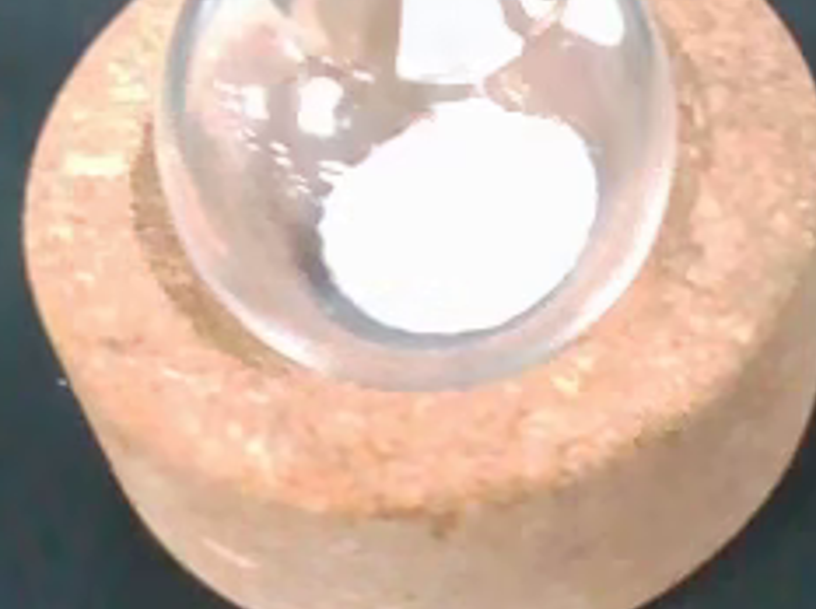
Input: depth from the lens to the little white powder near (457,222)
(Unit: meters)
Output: Approximately 0.190 m.
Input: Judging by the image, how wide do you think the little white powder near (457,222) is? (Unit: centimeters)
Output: roughly 2.5 cm
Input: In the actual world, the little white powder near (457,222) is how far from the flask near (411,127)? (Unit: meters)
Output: Around 0.010 m.
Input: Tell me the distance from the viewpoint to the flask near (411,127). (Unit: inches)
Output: Roughly 7.3 in from the viewpoint.
